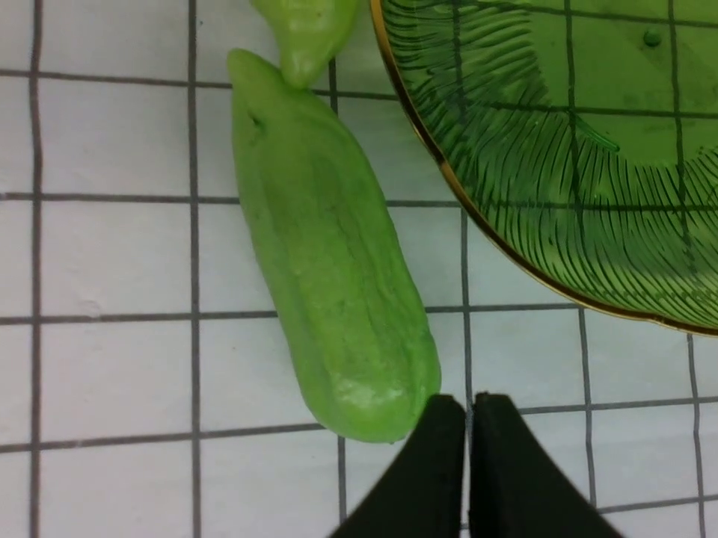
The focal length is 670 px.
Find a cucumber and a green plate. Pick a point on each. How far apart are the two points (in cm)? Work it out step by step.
Cucumber: at (345, 297), depth ~ 19.8 cm
Green plate: at (678, 143), depth ~ 28.6 cm
Difference in the image plane ~ 14.1 cm
Depth difference = 28.6 - 19.8 = 8.8 cm
Distance = sqrt(difference in the image plane**2 + depth difference**2) = sqrt(14.1**2 + 8.8**2) = 16.6 cm
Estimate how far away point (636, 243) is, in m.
0.27
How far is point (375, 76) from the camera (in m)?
0.25
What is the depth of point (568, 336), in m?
0.27
